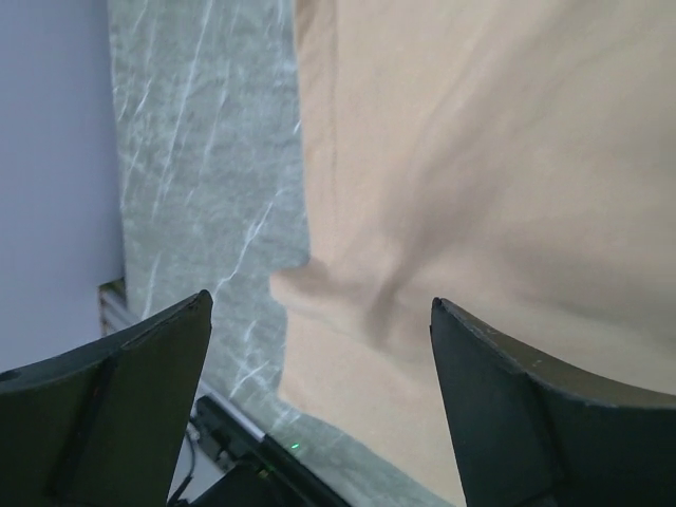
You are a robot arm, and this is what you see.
delta depth the surface at 41,312 vs the surface at 415,105? Report lengths in millimetres. No need to be exact. Reply in plain English.
Relative to the camera, the surface at 41,312 is deeper than the surface at 415,105 by 247 mm.
i need the depth for the surface at 83,220
Report lengths in millimetres. No need to be exact. Reply in plain English.
The image puts the surface at 83,220 at a depth of 434 mm.
Tell me if the surface at 431,258 is farther away than the surface at 62,258. Return a boolean.
False
